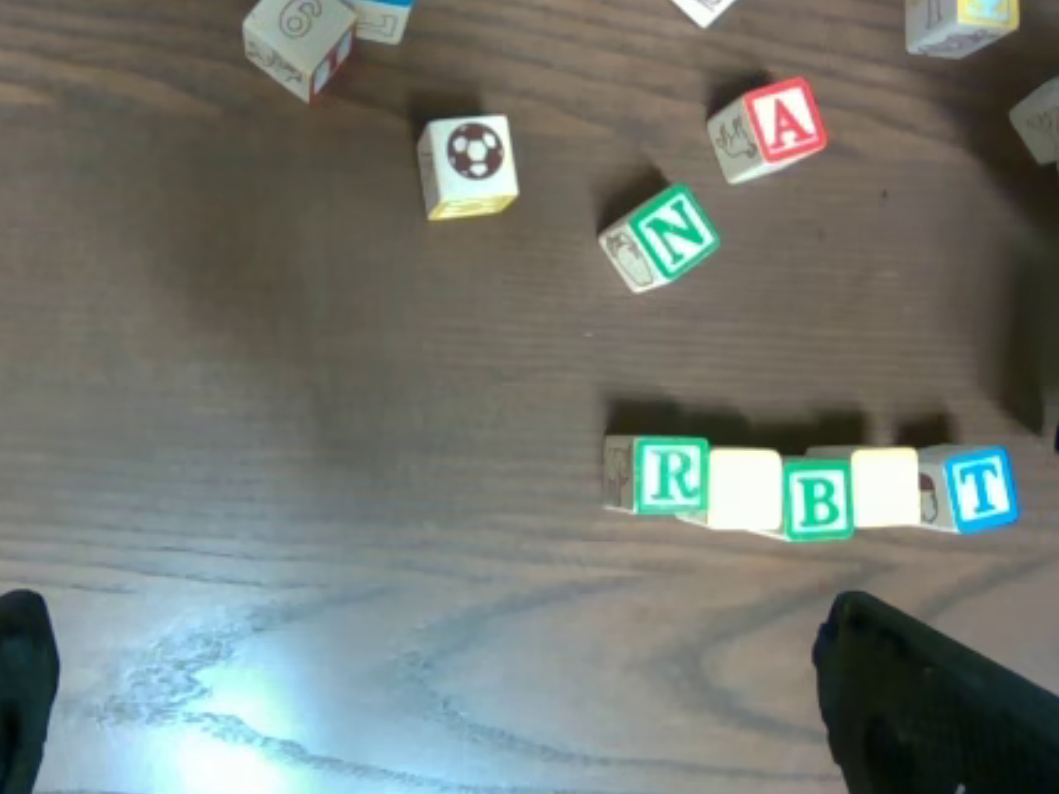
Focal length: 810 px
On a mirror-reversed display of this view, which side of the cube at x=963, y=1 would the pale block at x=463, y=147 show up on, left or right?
right
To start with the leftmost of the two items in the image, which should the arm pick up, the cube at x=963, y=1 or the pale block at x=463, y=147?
the pale block
